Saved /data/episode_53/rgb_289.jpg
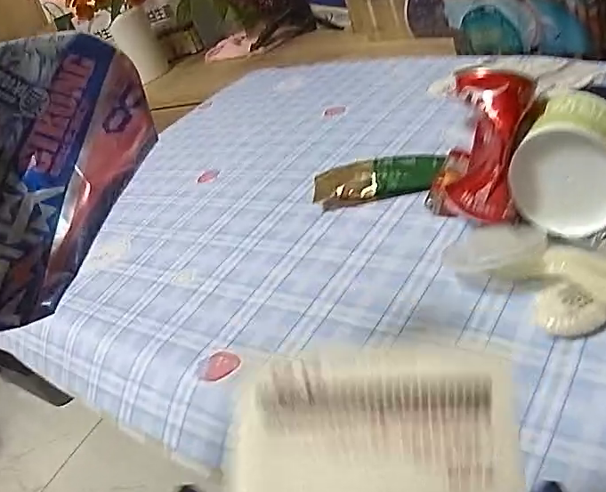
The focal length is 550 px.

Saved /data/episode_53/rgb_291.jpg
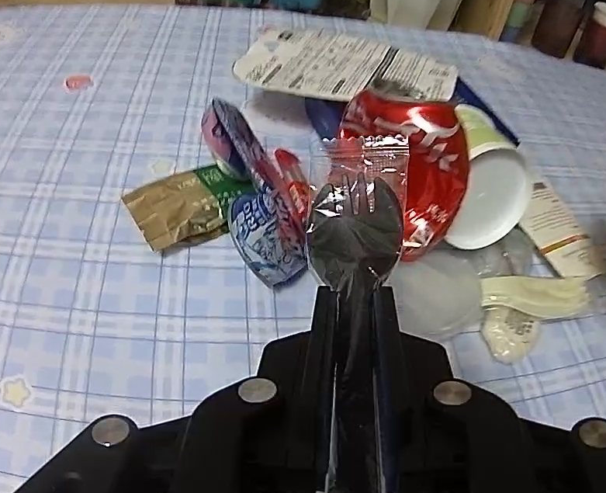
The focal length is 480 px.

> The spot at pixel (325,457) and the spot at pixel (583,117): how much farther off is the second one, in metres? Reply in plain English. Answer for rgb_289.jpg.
Looks like 0.181 m.
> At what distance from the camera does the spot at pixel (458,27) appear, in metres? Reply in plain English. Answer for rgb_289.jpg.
0.685 m from the camera.
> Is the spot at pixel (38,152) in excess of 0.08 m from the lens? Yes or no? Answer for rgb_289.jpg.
Yes
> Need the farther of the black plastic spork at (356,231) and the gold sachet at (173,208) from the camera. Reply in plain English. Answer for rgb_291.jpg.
That would be the gold sachet.
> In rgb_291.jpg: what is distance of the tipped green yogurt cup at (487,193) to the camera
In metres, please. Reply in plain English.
Its depth is about 0.279 m.
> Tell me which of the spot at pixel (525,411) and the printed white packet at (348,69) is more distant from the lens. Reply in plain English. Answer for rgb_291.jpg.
It's the printed white packet at (348,69).
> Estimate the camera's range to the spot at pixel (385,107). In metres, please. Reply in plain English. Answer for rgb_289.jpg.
0.592 m or so.
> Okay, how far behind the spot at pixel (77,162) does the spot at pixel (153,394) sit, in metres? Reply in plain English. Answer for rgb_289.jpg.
Around 0.150 m, I think.
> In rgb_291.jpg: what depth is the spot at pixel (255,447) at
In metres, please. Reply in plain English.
Looks like 0.072 m.
